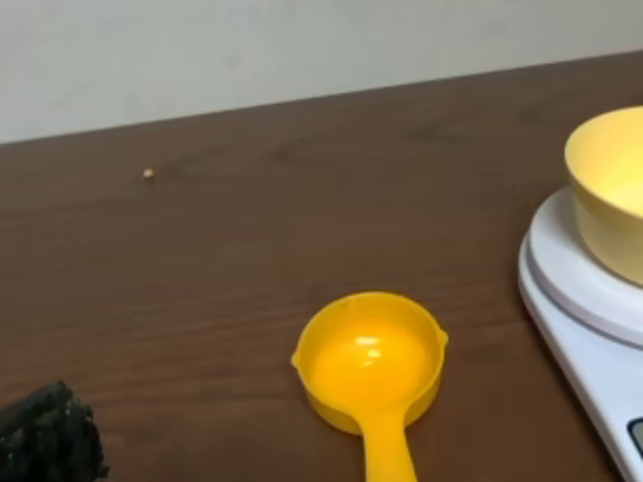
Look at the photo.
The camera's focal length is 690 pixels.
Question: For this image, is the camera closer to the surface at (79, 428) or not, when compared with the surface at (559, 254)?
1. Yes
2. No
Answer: 1

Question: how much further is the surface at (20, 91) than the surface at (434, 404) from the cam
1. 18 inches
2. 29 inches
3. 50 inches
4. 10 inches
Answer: 4

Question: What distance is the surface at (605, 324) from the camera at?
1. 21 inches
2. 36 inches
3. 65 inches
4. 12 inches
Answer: 4

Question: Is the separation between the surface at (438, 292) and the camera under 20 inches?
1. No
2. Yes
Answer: 2

